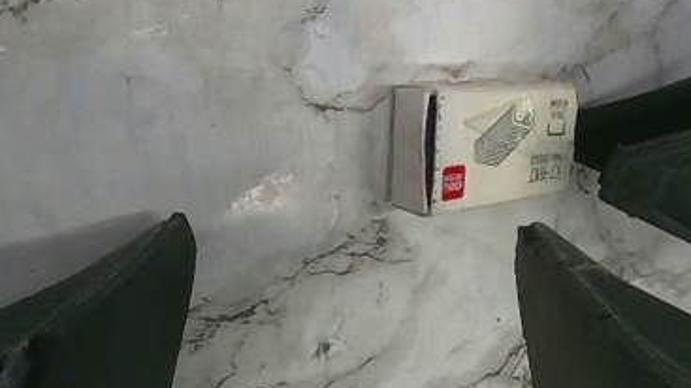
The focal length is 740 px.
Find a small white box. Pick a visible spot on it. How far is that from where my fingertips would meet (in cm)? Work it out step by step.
Where the fingertips would meet: at (349, 241), depth: about 14.9 cm
Small white box: at (471, 144), depth: about 18.2 cm
Ahead = object depth - fingertip depth = 18.2 - 14.9 = 3.3 cm
Right of the fingertips: about 2.9 cm
Down from the fingertips: about -2.0 cm
Straight-line distance = sqrt(ahead^2 + right^2 + down^2) = sqrt(3.3^2 + 2.9^2 + (-2.0)^2) = 4.8 cm
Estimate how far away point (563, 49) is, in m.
0.227
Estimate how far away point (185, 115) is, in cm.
14.9
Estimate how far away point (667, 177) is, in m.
0.184
